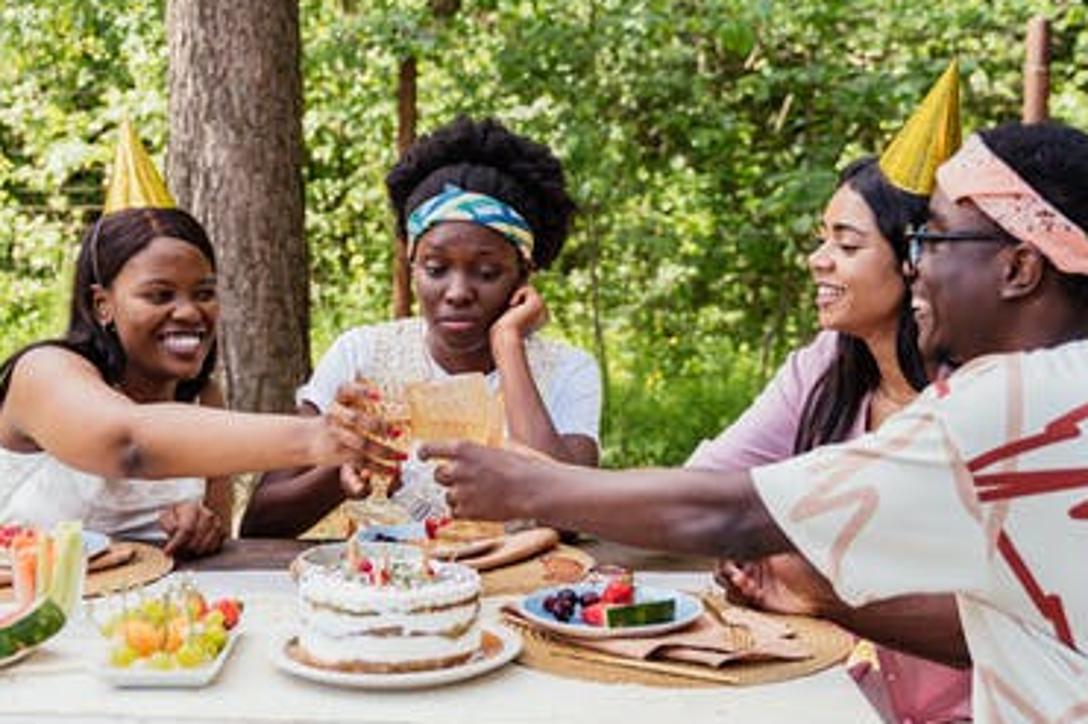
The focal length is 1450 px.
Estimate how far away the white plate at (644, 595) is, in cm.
250.0
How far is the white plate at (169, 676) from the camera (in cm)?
220.4
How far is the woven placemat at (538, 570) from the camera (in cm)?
295.3
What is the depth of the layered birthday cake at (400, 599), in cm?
224.0
